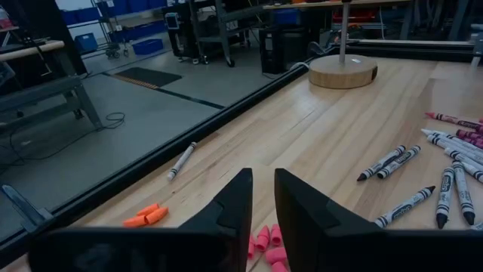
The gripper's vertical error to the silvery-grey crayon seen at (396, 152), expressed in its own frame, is 6 centimeters down.
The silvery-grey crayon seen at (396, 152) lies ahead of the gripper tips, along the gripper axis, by 18 centimeters.
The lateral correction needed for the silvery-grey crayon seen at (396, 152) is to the right.
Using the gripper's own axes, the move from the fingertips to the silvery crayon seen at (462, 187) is 21 centimeters right, 8 centimeters down and 12 centimeters forward.
